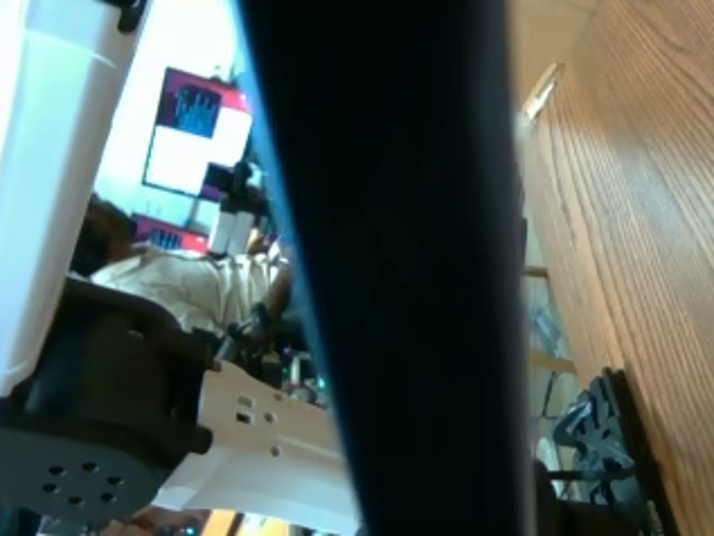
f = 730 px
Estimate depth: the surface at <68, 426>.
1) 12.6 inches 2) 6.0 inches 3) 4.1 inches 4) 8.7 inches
1) 12.6 inches
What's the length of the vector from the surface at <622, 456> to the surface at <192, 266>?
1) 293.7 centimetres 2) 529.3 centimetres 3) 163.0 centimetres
3) 163.0 centimetres
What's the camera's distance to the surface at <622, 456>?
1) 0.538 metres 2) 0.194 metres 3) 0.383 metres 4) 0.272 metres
1) 0.538 metres
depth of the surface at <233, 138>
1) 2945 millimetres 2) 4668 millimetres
1) 2945 millimetres
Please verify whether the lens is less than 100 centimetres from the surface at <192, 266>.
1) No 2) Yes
1) No
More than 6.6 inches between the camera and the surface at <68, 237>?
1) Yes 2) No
1) Yes
